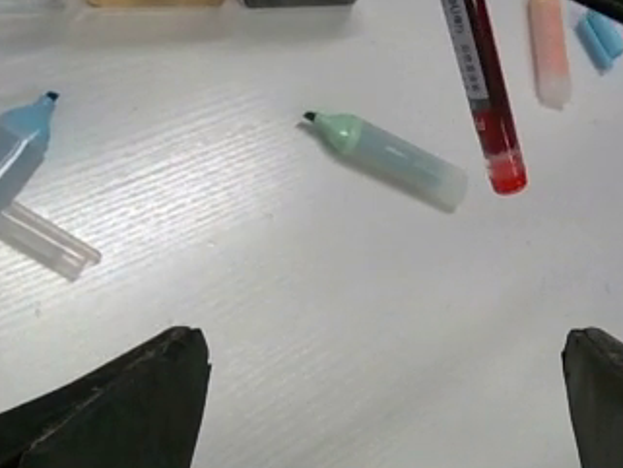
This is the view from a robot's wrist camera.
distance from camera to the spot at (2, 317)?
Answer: 333 mm.
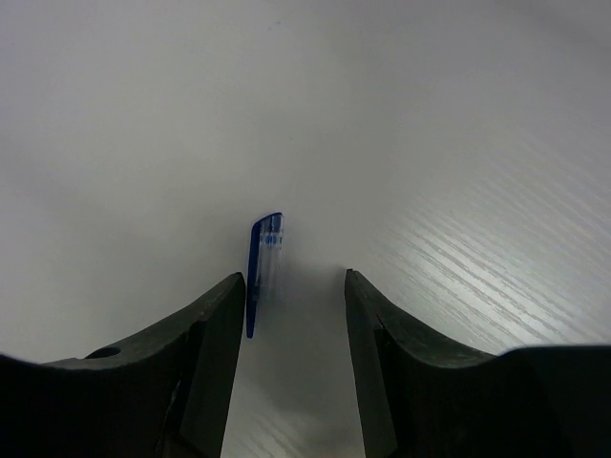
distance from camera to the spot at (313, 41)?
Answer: 161 mm.
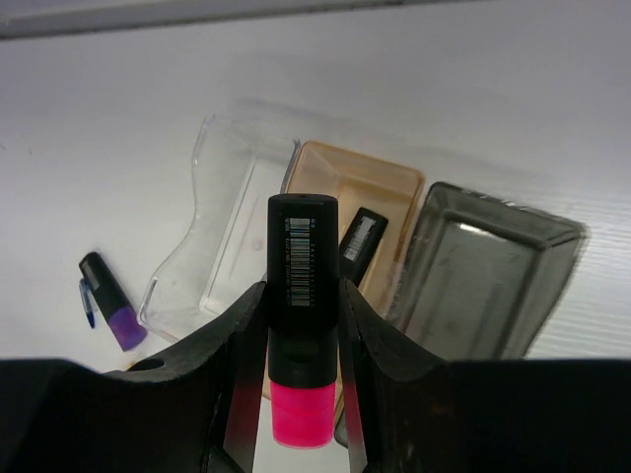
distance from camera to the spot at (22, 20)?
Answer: 495 mm.
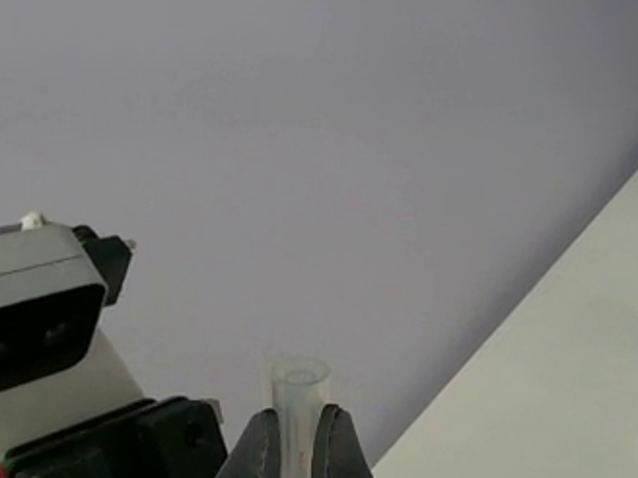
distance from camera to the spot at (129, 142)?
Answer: 617 mm.
